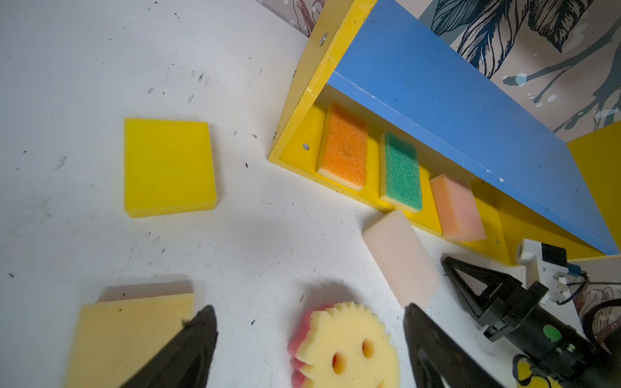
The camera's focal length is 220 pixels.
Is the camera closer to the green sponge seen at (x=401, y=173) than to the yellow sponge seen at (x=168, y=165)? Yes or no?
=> No
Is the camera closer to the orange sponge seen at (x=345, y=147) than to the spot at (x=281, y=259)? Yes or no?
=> No
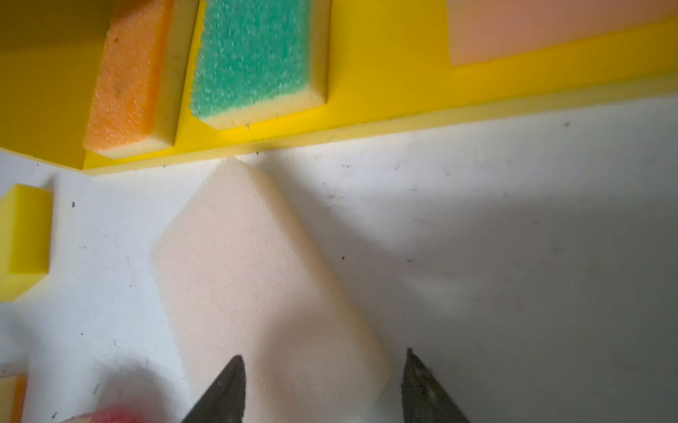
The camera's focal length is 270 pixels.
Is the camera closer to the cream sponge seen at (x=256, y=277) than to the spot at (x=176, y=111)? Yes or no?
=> Yes
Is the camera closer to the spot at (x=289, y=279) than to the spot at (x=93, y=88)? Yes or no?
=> Yes
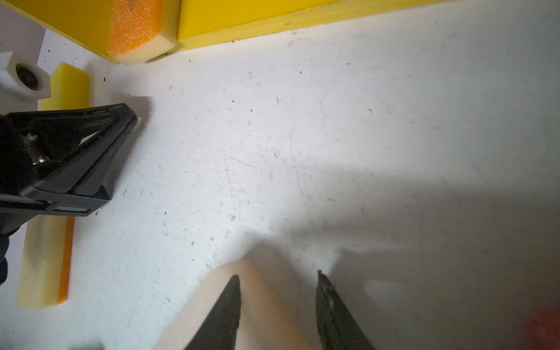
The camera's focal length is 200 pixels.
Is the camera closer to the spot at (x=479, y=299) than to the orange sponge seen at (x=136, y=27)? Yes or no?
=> Yes
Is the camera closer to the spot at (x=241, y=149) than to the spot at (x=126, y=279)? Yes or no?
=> Yes
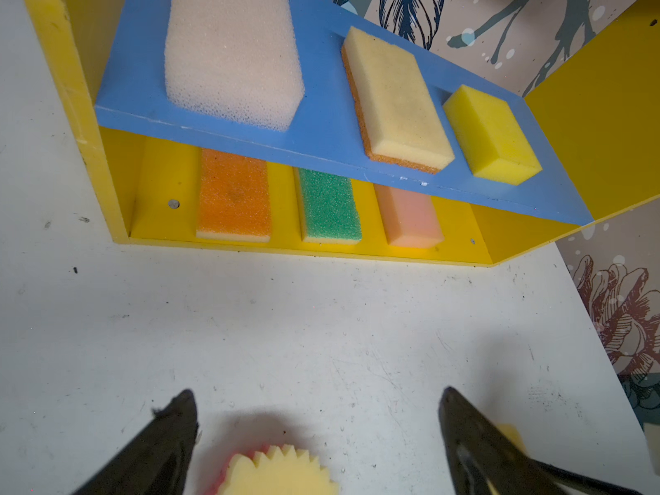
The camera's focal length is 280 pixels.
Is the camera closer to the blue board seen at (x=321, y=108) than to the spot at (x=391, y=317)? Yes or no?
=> Yes
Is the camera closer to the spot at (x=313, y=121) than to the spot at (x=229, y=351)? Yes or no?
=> Yes
